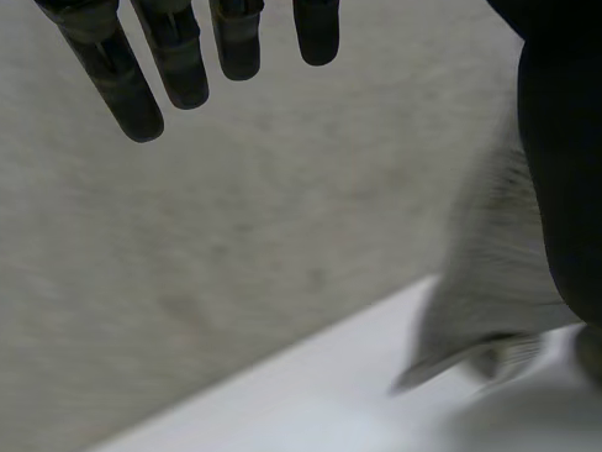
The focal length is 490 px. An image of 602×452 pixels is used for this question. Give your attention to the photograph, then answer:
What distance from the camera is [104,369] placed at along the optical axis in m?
0.53

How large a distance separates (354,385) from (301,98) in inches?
16.23

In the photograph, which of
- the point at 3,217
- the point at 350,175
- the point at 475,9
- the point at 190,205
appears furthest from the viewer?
the point at 475,9

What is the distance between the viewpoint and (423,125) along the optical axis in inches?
30.86

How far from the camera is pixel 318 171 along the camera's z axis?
0.68 meters

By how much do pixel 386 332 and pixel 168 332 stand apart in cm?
25.2

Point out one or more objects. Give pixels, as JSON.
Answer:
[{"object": "towel", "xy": [492, 308]}]

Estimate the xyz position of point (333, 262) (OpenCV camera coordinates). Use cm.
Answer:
(4.6, 5.2, 67.9)

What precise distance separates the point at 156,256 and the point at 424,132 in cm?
46.5

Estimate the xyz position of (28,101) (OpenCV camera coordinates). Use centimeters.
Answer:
(-28.2, -12.9, 52.7)

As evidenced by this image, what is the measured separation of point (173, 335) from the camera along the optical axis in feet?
1.86

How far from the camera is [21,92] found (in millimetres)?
525

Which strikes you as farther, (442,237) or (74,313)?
(442,237)

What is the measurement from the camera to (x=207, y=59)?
62.1 cm

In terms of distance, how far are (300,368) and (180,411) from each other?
0.462 feet

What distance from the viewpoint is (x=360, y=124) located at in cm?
72.5

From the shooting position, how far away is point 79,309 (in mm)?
527

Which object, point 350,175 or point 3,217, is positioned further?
point 350,175
